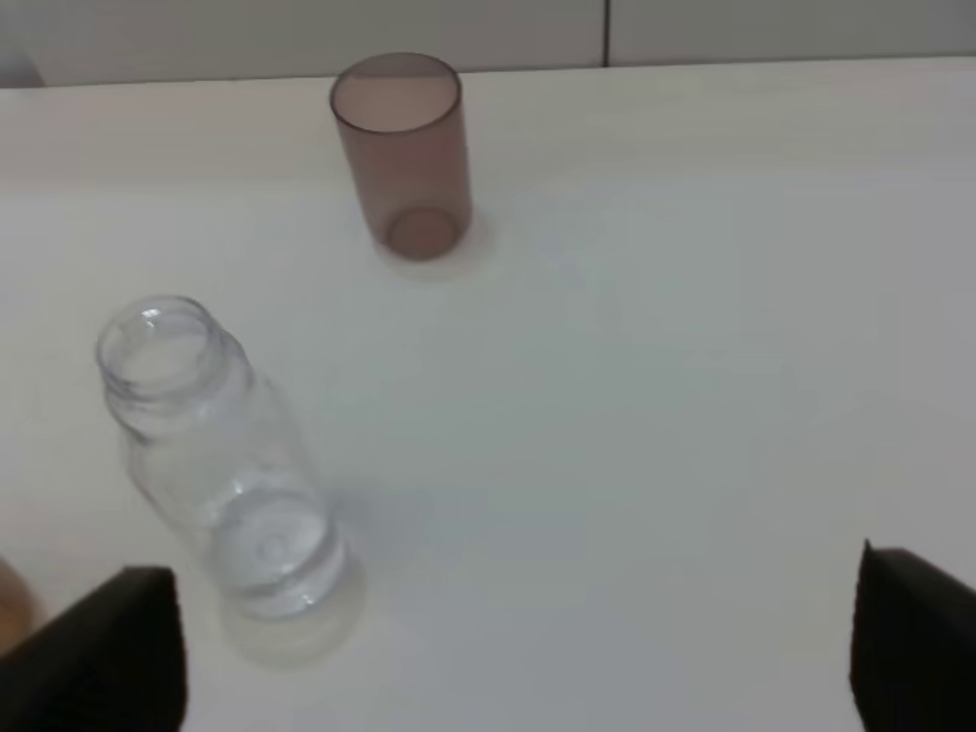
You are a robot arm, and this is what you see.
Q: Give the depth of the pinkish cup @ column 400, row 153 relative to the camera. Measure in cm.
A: That's 49.6cm.
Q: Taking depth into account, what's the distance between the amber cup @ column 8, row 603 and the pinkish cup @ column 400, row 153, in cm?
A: I get 28.5cm.
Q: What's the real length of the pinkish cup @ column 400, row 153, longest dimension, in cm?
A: Roughly 11.8cm at its longest.
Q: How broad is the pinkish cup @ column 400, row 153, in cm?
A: Around 6.6cm across.
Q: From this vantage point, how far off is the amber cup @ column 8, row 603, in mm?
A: Roughly 413mm from the viewpoint.
